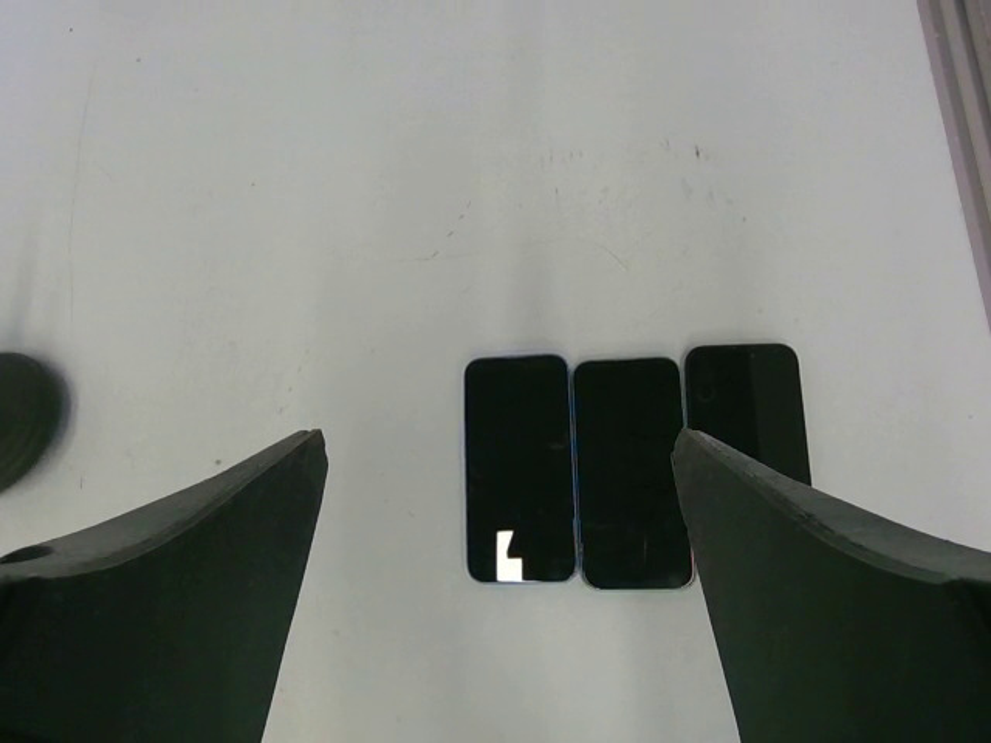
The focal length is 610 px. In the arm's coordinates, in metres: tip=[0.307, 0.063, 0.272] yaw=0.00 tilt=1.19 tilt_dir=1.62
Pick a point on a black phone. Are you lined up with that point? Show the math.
Black phone: pixel (745, 387)
Going straight down, the gripper lands at: (551, 514)
Error right in the image ~ 0.127 m
Error up in the image ~ 0.077 m
Image right, in the arm's axes = (cos(yaw), sin(yaw)) = (cos(0.00), sin(0.00)) = (1.000, 0.000)
Image up, in the arm's axes = (-sin(yaw), cos(yaw)) = (0.000, 1.000)
Move = error right * image right + error up * image up = 0.127 * (1.000, 0.000) + 0.077 * (0.000, 1.000) = (0.127, 0.077) m
New position = tip + move = (0.307, 0.063) + (0.127, 0.077) = (0.434, 0.140) m
Distance to move = sqrt(0.127**2 + 0.077**2) = 0.149 m
Lined up (within 0.02 m)? 0.149 >= 0.02, so no
